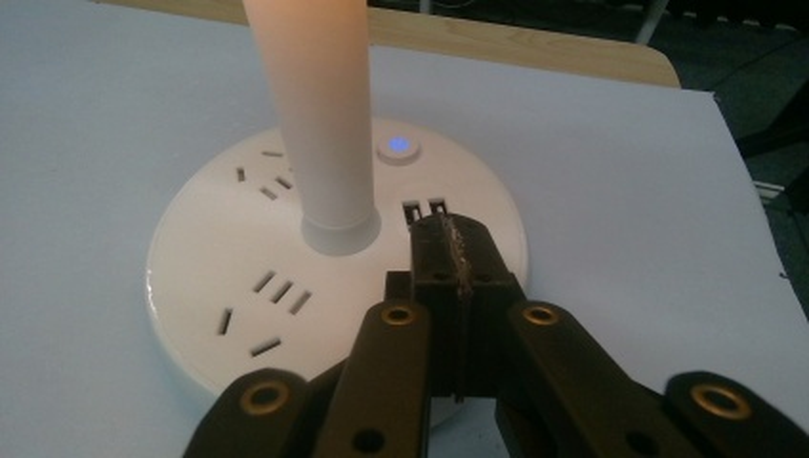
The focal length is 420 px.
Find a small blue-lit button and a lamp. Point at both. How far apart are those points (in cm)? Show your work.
Small blue-lit button: at (397, 147), depth ≈ 15.2 cm
Lamp: at (281, 237), depth ≈ 12.6 cm
Difference across the image ≈ 4.8 cm
Depth difference = 15.2 − 12.6 = 2.6 cm
Straight-line distance = √(difference across the image² + depth difference²) = √(4.8² + 2.6²) = 5.5 cm
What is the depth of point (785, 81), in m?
1.381
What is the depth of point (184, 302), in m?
0.112
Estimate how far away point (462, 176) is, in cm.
14.8
